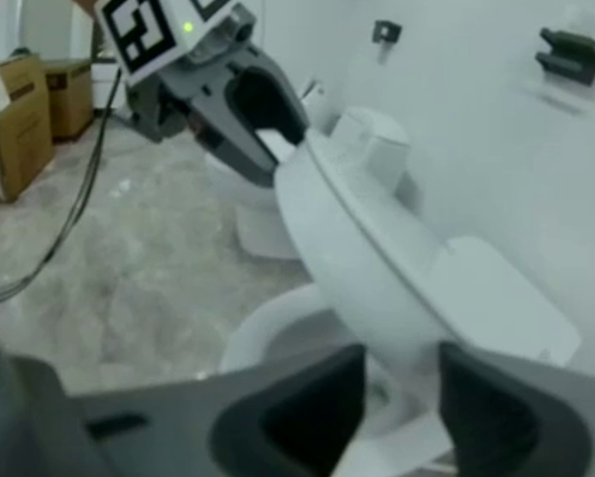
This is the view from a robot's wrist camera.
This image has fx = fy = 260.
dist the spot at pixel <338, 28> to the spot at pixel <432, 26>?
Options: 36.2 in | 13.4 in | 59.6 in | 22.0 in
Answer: 59.6 in
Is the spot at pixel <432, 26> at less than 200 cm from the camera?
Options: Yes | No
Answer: Yes
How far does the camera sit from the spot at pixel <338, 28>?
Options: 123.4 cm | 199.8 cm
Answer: 199.8 cm
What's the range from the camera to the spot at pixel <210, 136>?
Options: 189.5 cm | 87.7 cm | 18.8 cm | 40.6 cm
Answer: 18.8 cm
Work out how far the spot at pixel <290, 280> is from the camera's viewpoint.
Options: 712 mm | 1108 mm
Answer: 1108 mm
